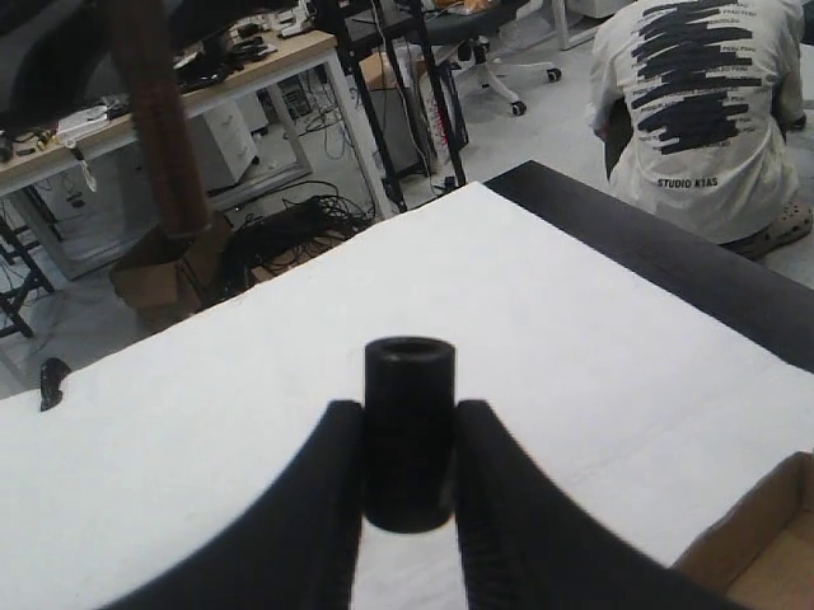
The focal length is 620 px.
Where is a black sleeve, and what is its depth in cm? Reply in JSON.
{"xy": [410, 426], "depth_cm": 11.0}
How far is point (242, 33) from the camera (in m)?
1.877
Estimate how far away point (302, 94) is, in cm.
347.1
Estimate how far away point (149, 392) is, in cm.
58.5
